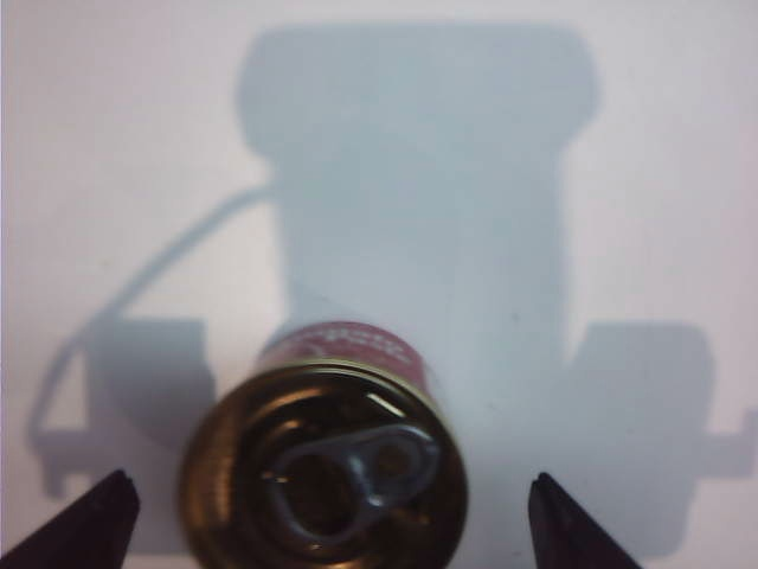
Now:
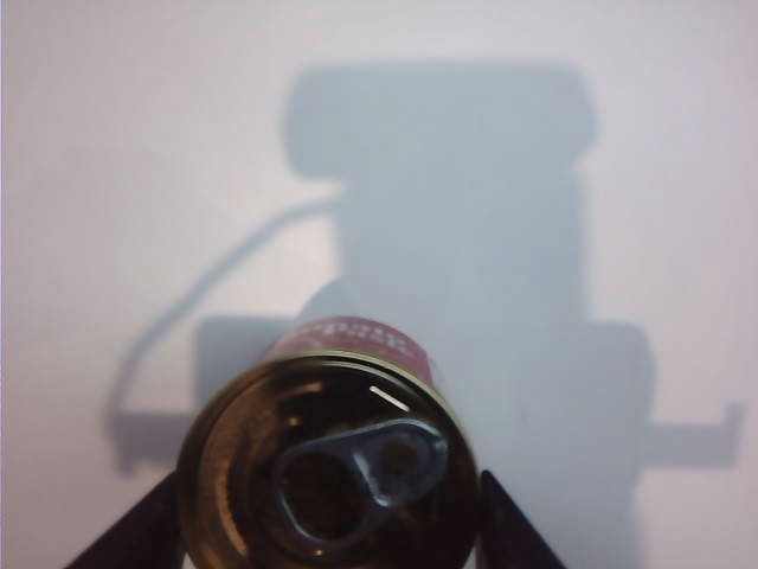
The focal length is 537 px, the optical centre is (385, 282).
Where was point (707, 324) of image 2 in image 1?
[712, 201]
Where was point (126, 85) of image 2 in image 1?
out of view
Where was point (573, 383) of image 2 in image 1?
[556, 280]
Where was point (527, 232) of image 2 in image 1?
[498, 96]
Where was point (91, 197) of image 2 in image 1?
out of view
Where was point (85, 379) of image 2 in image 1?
out of view
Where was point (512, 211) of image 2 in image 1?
[478, 69]
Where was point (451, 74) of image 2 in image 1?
out of view
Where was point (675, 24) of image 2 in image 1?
out of view
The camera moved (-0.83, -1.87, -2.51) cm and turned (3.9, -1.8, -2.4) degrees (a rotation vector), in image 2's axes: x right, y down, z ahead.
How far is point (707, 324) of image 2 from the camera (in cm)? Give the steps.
In image 1: (712, 201)
Lens distortion: small
Corrected for the turn = (712, 201) rotated by (-3.9, 1.8, 2.4) degrees = (736, 251)
Shift in y = 251 - 324 = -73 px
Pixels from centre = 251 - 282 = -31 px
Depth = (focal length · move down - pixels from centre · move ahead) / shift = (537 · (-1.87) - (-31) · (-2.51)) / (-73) = (-1004.19 - 77.81) / (-73) = -1082 / (-73) = 14.8 cm
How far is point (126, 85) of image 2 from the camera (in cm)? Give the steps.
In image 1: out of view, so can't triangulate
Depth by eye ≈ 14.7 cm
